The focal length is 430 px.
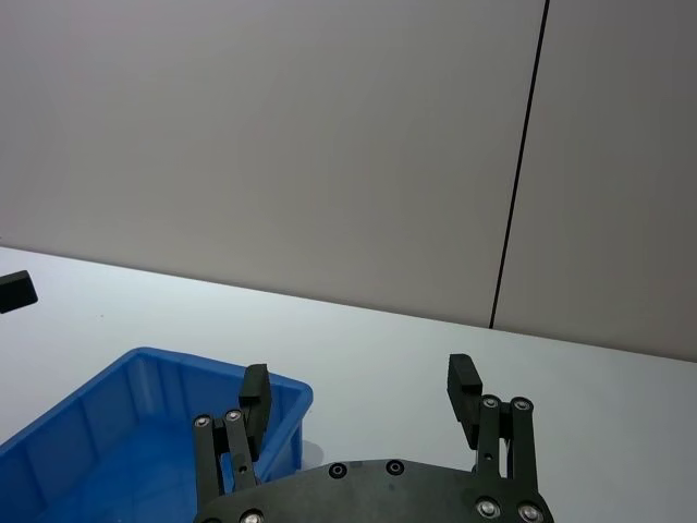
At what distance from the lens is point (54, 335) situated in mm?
531

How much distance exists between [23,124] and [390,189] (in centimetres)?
59.1

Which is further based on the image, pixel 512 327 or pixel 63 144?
pixel 63 144

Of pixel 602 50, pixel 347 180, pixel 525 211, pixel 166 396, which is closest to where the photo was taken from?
pixel 166 396

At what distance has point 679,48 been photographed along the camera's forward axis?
41.0cm

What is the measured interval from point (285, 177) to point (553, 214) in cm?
34.2

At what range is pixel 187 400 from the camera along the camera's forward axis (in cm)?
38.8

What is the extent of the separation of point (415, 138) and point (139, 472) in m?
0.443

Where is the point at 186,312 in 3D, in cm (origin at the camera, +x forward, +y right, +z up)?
(59.1, -22.1, -6.9)

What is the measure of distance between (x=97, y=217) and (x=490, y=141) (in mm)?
615

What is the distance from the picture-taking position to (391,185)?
1.800 feet

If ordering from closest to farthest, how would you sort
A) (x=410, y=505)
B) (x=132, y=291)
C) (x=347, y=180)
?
(x=410, y=505) < (x=347, y=180) < (x=132, y=291)

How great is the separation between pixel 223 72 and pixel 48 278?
42.3 centimetres

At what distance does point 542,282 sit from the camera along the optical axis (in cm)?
53.9

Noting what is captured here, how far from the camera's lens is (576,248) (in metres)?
0.510

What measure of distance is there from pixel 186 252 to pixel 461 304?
427mm

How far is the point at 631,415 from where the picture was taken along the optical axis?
0.431 metres

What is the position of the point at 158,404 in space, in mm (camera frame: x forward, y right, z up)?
(402, -177, -135)

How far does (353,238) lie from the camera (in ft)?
1.941

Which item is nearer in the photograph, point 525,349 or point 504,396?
point 504,396

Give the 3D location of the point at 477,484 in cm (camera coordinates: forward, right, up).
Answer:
(9.8, 3.0, -5.1)

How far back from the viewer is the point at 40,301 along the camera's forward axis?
0.602 m

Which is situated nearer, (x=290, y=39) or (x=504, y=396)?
(x=504, y=396)
